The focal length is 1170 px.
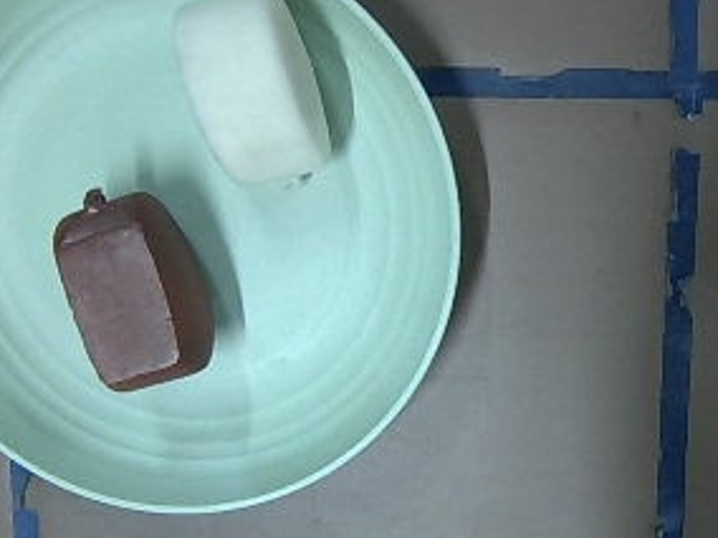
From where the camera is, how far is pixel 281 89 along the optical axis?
375 millimetres

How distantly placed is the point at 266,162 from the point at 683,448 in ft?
0.577

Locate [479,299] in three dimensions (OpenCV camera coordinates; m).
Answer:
(0.042, 0.011, 0.413)

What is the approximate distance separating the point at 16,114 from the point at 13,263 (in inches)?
2.07

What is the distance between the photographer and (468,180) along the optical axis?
0.409m

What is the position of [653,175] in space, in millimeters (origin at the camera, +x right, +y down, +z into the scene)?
(101, -32, 396)

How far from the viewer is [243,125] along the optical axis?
1.232 ft

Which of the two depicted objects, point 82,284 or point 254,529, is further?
point 254,529

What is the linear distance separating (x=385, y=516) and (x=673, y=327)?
0.415 feet

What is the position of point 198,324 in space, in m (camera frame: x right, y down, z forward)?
(-0.053, 0.019, 0.402)

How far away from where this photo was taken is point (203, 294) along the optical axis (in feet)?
1.346

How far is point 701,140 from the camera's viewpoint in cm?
39.1

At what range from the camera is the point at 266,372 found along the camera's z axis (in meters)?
0.426

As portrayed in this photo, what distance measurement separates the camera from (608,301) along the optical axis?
1.327ft

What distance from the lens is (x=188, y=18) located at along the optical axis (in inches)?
14.94

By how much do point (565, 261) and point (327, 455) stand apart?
0.107 m

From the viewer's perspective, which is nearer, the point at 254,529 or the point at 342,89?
the point at 342,89

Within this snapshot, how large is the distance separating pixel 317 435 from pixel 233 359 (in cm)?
4.1

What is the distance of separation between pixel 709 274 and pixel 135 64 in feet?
0.693

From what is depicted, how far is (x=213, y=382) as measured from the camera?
430 millimetres

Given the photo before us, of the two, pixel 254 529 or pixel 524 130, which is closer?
pixel 524 130
